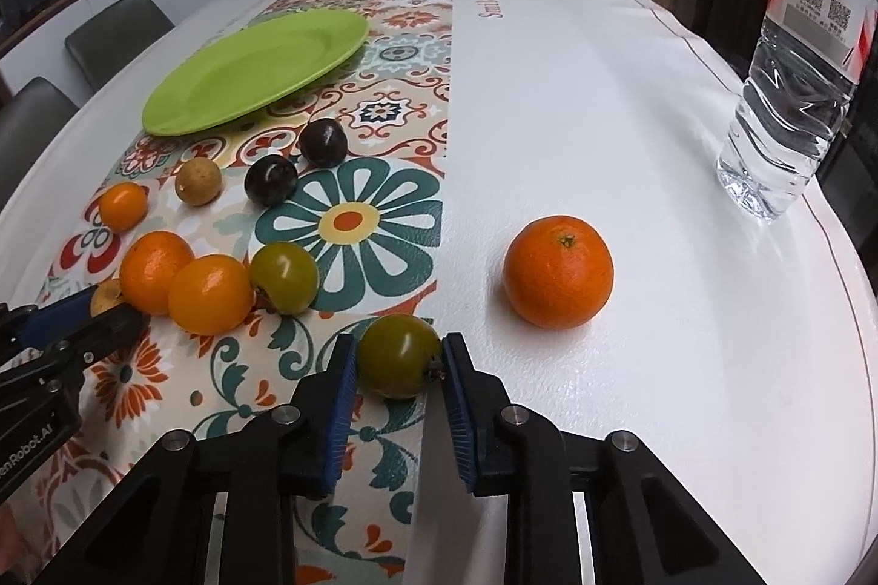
If the smaller orange seen at 210,297's image x-coordinate (increasing rightward) were mistakenly reported using the orange fruit seen at 560,261's, would the value be too large or too small?
Too large.
A cursor meant for the orange fruit seen at 560,261 was placed on the smaller orange seen at 210,297 by mistake. Which direction, as seen in this photo, corrects it: right or left?
Right.
In image coordinates where y increases downward, which object has the bigger y value: the orange fruit seen at 560,261 or the olive-green tomato seen at 398,349?
The olive-green tomato.
